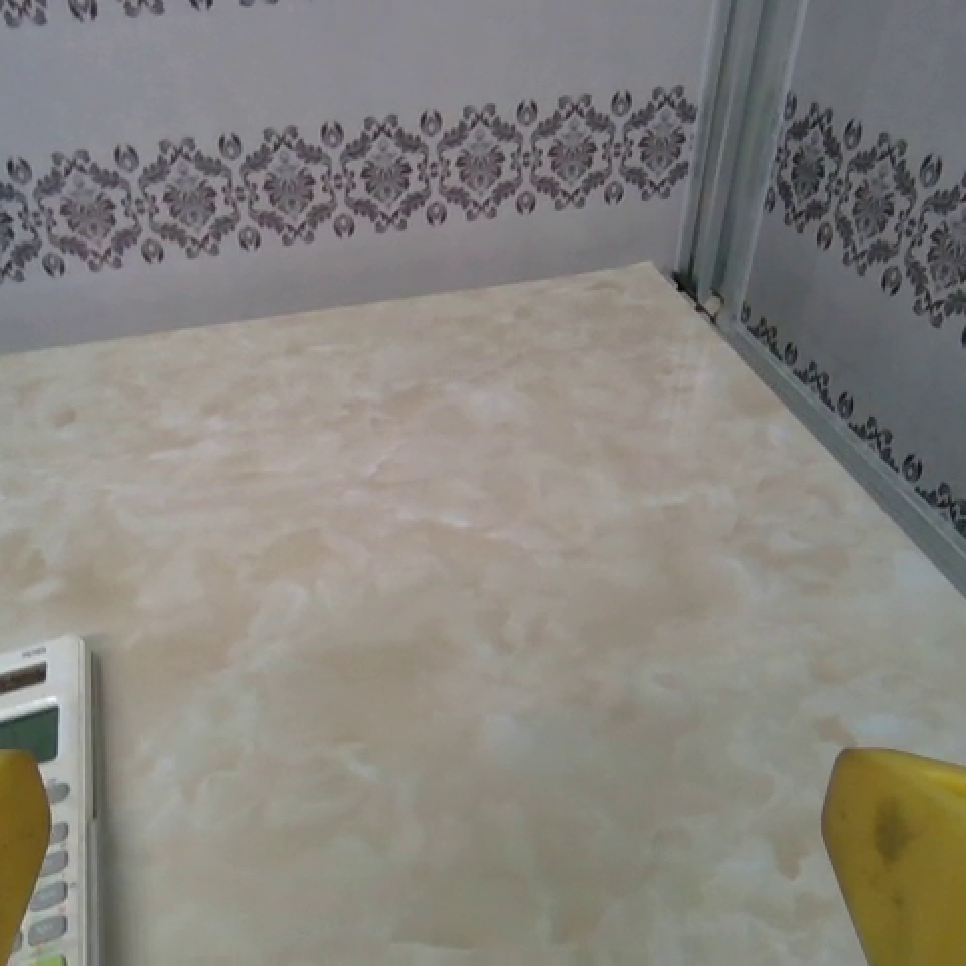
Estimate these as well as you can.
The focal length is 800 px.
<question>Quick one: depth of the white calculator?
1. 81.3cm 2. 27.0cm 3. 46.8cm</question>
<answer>2.</answer>
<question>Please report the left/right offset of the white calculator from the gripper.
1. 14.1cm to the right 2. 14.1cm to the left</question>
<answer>2.</answer>
